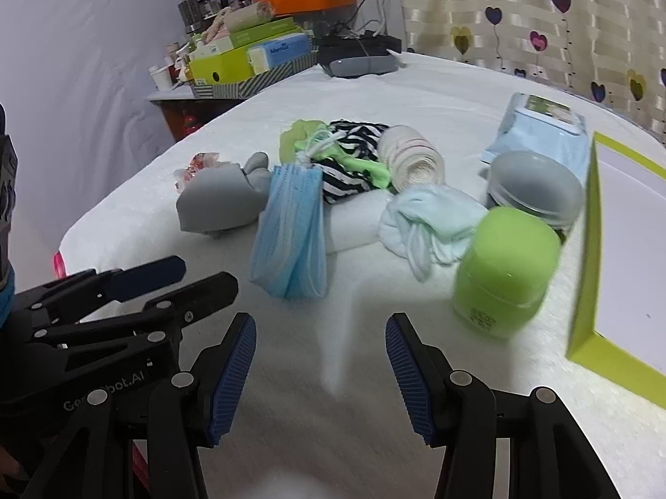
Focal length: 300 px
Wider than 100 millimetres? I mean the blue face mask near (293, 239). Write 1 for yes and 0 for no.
0

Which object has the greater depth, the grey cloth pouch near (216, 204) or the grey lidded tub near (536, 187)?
grey cloth pouch

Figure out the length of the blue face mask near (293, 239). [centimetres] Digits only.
8.6

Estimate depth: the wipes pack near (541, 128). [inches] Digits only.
7.1

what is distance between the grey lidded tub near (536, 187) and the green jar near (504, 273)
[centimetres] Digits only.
7.6

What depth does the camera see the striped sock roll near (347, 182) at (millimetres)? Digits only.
196

